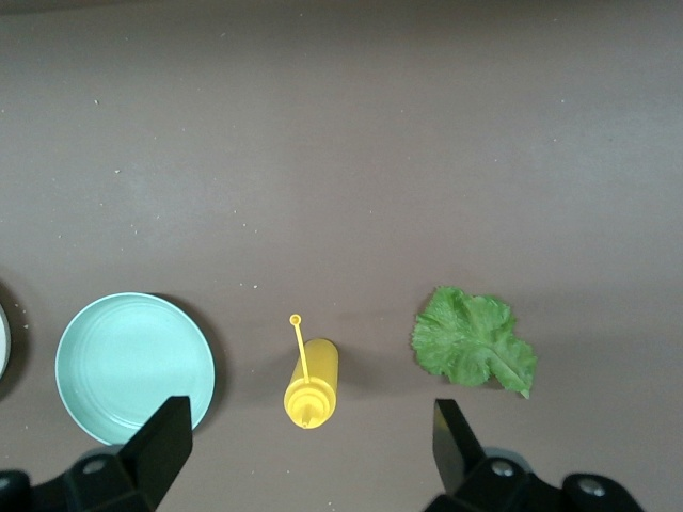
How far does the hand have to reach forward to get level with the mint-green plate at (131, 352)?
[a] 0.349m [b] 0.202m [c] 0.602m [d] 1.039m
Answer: a
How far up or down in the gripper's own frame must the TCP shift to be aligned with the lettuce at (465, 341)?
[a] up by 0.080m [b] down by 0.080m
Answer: b
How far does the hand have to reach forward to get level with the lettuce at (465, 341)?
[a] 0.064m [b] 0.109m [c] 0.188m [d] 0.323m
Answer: d
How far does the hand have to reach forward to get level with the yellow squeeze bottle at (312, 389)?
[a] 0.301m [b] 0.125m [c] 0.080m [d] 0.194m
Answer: d
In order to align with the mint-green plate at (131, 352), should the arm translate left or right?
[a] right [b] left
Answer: b
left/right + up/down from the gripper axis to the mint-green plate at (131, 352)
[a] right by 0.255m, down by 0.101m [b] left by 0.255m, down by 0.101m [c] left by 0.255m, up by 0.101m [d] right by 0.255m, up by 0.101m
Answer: b
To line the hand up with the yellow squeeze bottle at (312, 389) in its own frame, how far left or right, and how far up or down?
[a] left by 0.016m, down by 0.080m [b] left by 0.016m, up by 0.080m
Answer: a
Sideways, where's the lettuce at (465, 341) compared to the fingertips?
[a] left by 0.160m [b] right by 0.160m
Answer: b
